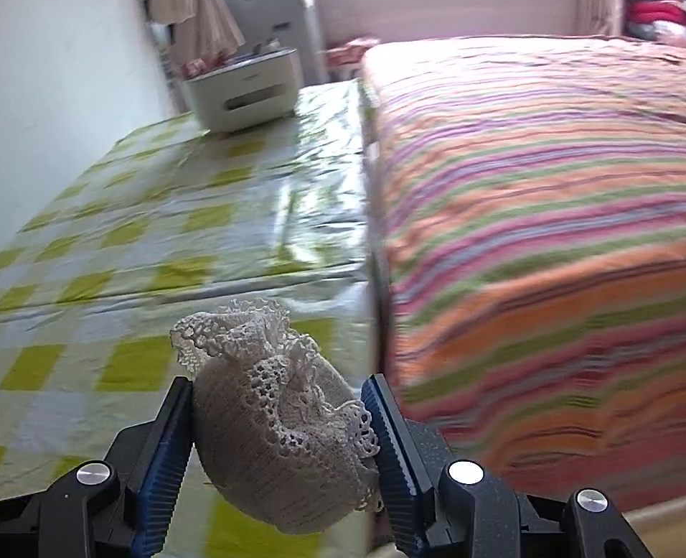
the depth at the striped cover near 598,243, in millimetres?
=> 306
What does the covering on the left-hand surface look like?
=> It is a shiny covering with a yellow-green and white checked pattern.
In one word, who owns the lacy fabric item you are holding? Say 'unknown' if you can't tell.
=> Unknown
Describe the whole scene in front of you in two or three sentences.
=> My gripper is holding a rounded, pale fabric bundle with lacy edges. Behind it, on the left, is a checked surface with a white container near the far end, and on the right is a large surface draped in colourful stripes. A pale wall runs along the left side.
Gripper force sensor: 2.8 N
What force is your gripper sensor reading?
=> My gripper force sensor reads 2.8 N.
